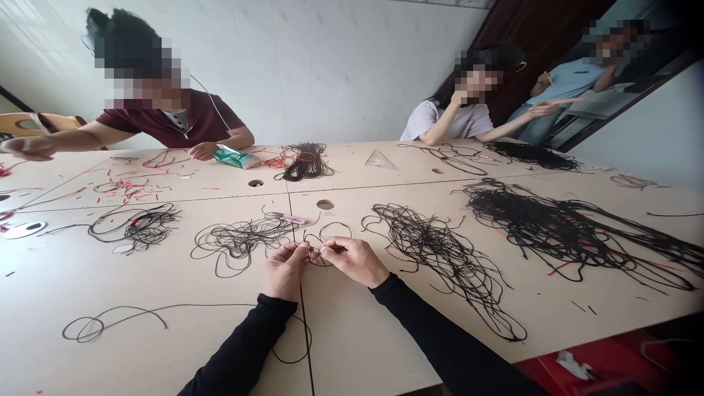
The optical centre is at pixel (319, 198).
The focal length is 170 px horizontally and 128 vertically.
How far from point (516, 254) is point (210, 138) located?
3.880ft

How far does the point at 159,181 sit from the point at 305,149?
0.591 meters

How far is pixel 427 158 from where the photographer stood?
2.591 feet

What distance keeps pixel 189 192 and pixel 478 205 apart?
2.904 ft

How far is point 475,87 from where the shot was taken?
75.9cm

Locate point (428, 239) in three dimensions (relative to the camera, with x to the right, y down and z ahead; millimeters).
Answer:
(255, 126, 405)

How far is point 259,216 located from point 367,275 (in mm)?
317

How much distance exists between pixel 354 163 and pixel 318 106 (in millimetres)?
1290

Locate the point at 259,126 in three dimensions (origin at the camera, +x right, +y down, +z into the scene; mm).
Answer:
(-612, -989, 1782)

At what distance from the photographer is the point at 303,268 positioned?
1.086ft

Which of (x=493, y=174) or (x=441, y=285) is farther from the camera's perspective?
(x=493, y=174)

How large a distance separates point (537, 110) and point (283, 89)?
1653mm

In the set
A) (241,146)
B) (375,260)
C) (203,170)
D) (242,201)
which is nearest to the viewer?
(375,260)

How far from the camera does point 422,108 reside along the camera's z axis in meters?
0.945

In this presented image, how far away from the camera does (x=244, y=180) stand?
616mm

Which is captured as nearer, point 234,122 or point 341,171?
point 341,171

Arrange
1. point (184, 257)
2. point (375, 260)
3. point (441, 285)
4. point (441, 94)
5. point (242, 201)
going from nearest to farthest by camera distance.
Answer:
point (375, 260) → point (441, 285) → point (184, 257) → point (242, 201) → point (441, 94)

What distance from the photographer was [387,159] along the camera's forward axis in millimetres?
772

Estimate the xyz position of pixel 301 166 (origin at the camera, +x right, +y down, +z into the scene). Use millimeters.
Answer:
(-71, -173, 691)

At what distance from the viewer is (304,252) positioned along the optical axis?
0.295 m

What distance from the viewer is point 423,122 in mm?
924

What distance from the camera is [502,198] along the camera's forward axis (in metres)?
0.537
